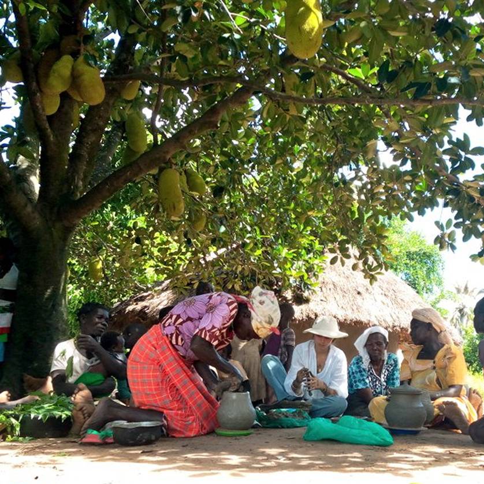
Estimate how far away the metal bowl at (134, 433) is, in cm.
442.2
